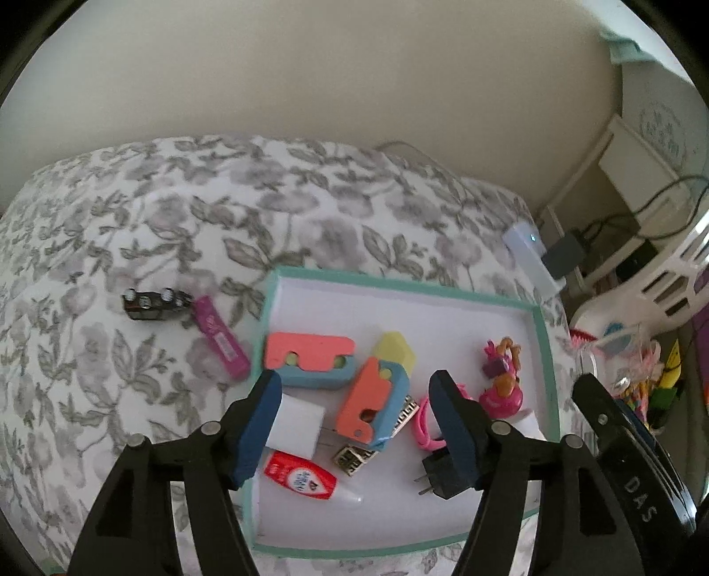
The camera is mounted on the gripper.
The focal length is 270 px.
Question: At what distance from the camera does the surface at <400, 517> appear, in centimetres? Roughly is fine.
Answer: Approx. 17 centimeters

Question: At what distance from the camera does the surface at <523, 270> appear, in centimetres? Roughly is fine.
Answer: Approx. 33 centimeters

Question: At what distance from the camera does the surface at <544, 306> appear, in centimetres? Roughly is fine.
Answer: Approx. 31 centimeters

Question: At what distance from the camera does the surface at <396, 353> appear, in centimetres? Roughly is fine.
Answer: Approx. 22 centimeters

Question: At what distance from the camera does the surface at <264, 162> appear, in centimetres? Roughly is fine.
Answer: Approx. 33 centimeters

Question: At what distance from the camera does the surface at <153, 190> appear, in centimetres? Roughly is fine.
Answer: Approx. 27 centimeters

